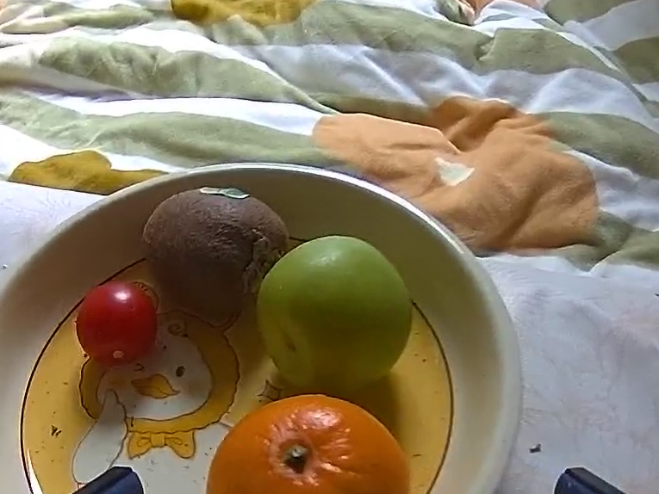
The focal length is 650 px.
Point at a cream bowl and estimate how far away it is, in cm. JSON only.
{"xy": [494, 344], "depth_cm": 21.3}
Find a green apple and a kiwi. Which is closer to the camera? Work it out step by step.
Green apple: pixel (335, 314), depth ≈ 20.1 cm
Kiwi: pixel (214, 258), depth ≈ 23.1 cm
Depths: 20.1 < 23.1
Closer to the camera: green apple
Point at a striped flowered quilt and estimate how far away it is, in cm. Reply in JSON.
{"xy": [335, 52], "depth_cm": 70.1}
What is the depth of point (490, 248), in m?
0.554
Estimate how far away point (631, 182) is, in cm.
57.5
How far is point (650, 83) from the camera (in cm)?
74.9
